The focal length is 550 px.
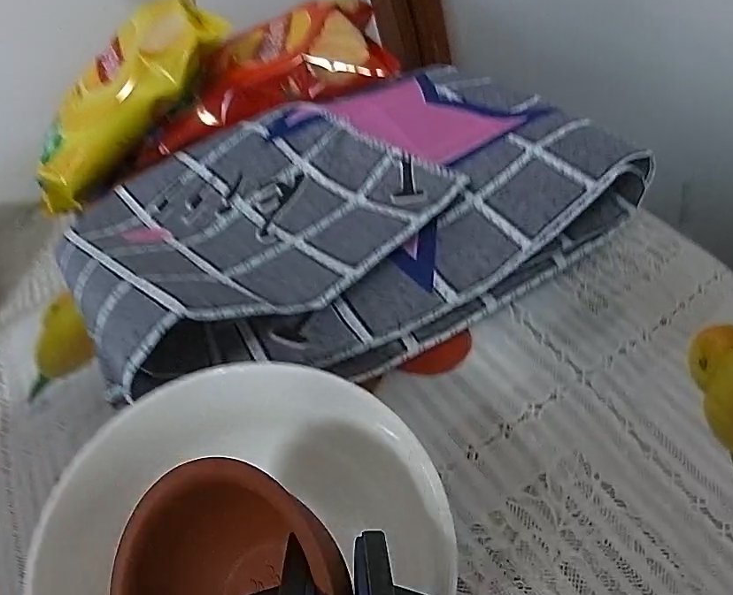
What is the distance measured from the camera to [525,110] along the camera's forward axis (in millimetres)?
272

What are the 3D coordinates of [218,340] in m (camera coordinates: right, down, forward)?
(-0.060, 0.017, 0.215)

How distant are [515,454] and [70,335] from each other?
0.801 feet

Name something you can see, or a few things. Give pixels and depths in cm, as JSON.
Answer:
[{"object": "white bowl", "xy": [377, 452], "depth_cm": 14.0}]

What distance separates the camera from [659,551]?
147 millimetres

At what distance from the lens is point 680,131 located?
343 mm

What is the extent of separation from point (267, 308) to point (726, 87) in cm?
32.5

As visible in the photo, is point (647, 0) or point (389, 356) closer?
point (389, 356)

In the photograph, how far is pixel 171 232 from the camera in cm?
26.3

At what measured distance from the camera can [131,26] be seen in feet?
1.11

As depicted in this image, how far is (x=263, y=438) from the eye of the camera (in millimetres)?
159

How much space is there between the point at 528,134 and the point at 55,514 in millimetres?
253

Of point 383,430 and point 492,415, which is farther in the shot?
point 492,415

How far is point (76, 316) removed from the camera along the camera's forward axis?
28.4 centimetres

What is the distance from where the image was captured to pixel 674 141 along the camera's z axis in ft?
1.16

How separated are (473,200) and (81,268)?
0.18 meters

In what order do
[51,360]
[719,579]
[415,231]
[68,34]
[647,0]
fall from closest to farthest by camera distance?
[719,579]
[415,231]
[51,360]
[647,0]
[68,34]

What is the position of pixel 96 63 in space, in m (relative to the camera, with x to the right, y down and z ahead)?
(-0.197, -0.189, 0.353)
